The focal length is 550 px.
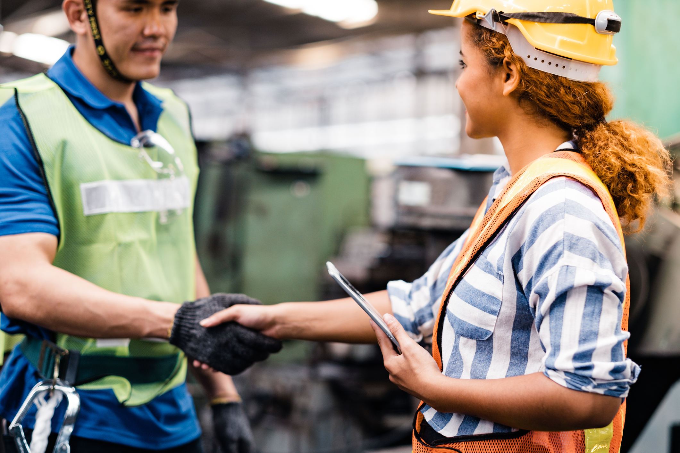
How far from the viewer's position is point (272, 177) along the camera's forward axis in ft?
14.6

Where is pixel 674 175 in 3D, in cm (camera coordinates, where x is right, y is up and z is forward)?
(131, 20, 214)

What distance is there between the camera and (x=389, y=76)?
34.7 ft

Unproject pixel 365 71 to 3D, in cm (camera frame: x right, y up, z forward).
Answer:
(50, 303, 1073)

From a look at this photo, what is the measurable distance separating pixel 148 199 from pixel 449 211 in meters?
2.02

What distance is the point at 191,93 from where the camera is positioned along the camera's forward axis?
13.2 metres

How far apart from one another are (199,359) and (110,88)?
0.71m

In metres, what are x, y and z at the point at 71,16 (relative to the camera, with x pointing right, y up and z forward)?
(-0.66, 0.51, 1.34)

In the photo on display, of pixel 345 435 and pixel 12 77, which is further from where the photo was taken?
pixel 12 77

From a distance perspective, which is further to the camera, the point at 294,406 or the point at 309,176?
the point at 309,176

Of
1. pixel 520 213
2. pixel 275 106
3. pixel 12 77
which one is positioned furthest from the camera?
pixel 275 106

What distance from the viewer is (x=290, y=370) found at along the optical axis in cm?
416

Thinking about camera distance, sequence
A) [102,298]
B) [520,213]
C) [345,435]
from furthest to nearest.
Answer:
[345,435] > [102,298] > [520,213]

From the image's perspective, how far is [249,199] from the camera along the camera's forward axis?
4.40 metres

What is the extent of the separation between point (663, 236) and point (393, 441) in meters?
2.32

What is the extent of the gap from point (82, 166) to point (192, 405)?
2.27 feet

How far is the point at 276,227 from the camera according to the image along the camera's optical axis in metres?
4.50

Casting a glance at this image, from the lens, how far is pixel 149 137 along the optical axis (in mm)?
1369

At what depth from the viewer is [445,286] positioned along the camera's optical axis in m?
1.11

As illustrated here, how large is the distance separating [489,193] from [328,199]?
360 centimetres

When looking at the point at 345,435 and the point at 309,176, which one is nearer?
the point at 345,435

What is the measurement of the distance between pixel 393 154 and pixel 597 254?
10.1 m

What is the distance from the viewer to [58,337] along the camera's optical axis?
1.21 meters
